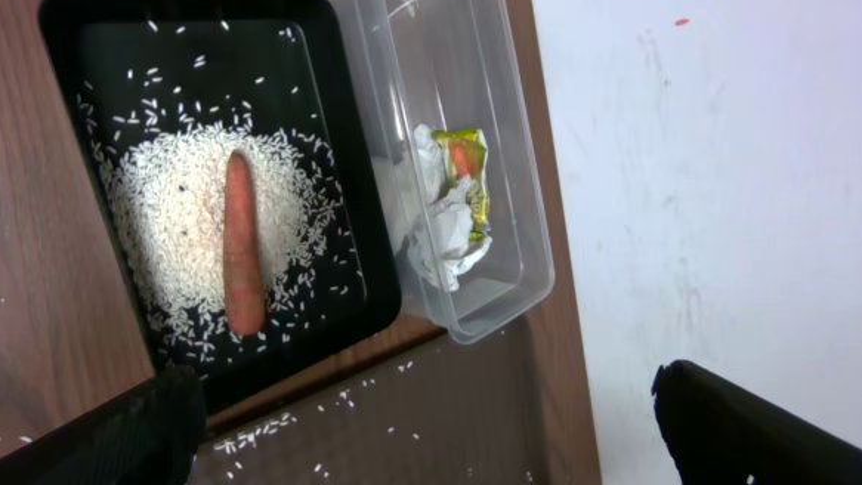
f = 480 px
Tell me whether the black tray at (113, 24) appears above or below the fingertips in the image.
In the image, the black tray at (113, 24) is above the fingertips.
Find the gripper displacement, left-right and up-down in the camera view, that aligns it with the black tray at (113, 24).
20.1 cm left and 5.0 cm up should do it.
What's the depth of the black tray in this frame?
Somewhere near 30.6 cm.
